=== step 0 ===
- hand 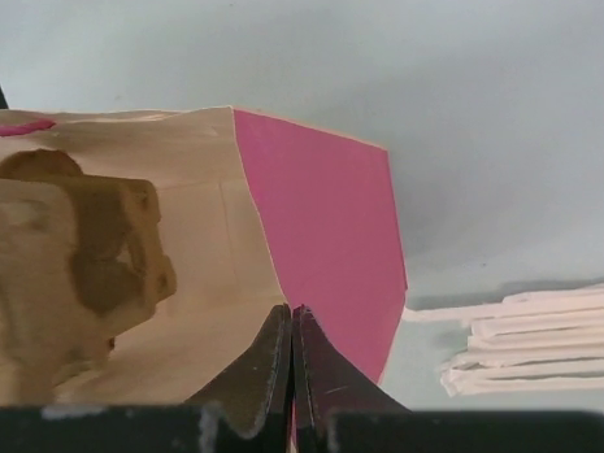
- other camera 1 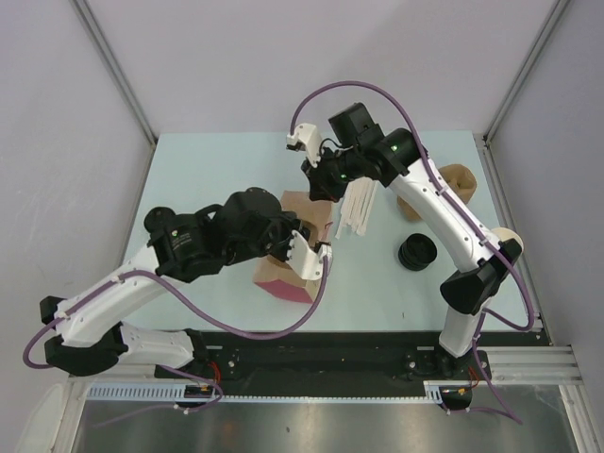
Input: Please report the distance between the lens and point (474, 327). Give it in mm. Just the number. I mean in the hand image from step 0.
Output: 415
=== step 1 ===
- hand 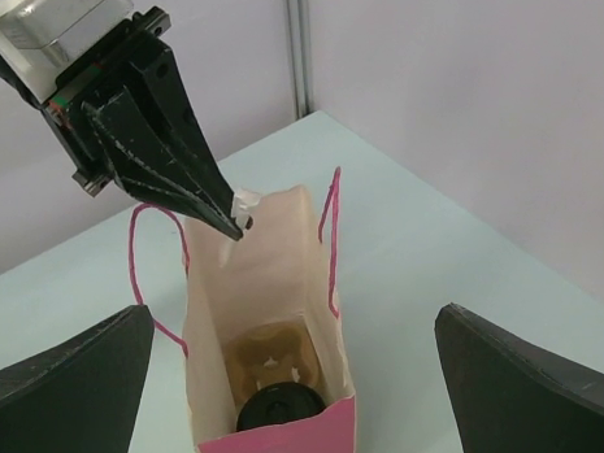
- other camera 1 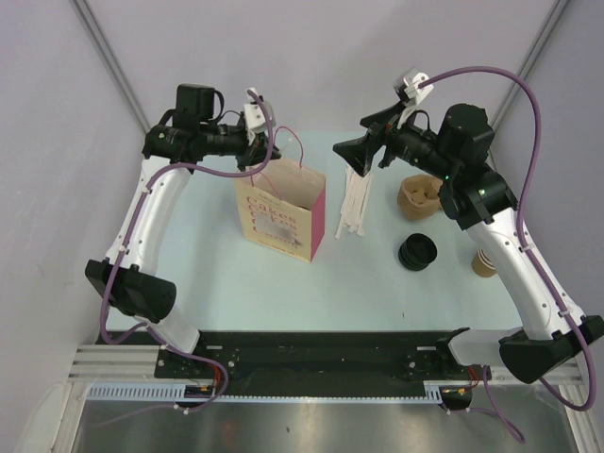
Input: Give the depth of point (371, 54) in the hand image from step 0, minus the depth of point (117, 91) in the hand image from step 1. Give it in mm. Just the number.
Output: 186
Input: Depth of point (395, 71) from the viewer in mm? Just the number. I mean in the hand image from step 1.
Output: 771
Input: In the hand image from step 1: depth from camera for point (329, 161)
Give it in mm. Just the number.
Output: 896
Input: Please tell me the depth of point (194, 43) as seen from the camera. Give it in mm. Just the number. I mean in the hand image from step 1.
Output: 809
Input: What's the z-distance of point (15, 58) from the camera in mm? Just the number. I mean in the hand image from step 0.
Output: 449
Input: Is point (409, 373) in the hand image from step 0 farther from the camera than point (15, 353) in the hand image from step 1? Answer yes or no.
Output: no
